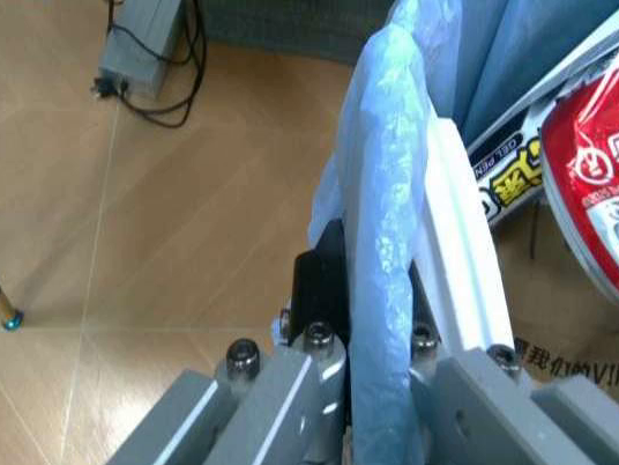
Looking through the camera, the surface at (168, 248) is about 81.2 centimeters away.
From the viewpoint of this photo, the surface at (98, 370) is 71.3 centimeters away.
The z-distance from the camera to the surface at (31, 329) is 71.2 centimeters.
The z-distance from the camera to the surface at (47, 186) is 80.5 centimeters.
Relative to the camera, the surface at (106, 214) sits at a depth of 80.9 centimeters.
